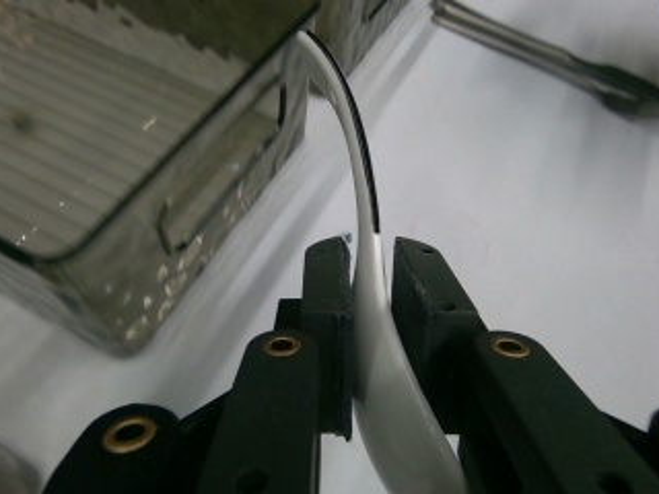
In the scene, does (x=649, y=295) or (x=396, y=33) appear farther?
(x=396, y=33)

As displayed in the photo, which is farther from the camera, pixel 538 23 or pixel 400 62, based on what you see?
pixel 538 23

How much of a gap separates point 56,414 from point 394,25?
1.012ft

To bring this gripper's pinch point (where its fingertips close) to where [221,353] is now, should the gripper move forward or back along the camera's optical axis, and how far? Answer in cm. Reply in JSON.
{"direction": "forward", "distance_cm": 6.8}

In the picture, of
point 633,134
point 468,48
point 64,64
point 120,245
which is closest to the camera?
point 120,245

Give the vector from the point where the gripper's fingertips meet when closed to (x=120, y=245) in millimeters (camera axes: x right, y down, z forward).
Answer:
(-70, -8, 16)

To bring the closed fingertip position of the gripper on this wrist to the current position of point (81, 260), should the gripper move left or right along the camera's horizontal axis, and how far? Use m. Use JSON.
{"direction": "left", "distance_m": 0.075}

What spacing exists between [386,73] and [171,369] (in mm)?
221

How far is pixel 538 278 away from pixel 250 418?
198mm

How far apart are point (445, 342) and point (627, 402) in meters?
0.164

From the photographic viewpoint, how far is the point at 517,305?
0.209 metres

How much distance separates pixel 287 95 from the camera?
0.647ft

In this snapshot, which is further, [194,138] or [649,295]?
[649,295]

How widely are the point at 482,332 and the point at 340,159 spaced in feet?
0.594

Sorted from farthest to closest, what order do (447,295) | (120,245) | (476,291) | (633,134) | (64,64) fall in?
(633,134), (64,64), (476,291), (120,245), (447,295)

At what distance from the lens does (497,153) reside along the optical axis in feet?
0.861

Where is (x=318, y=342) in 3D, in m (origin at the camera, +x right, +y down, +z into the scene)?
(-0.002, 0.017, 0.078)

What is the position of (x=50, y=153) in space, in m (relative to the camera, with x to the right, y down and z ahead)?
(-0.140, -0.047, 0.224)

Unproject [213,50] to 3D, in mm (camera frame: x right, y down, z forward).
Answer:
(-62, -104, 236)

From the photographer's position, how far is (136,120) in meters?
0.241

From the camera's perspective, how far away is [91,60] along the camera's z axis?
0.860 feet

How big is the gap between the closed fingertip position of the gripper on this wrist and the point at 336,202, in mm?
119

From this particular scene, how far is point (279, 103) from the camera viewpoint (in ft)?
0.634

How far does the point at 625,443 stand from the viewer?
0.051 metres

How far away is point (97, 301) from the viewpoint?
13.5 cm

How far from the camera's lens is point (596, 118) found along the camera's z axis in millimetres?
290
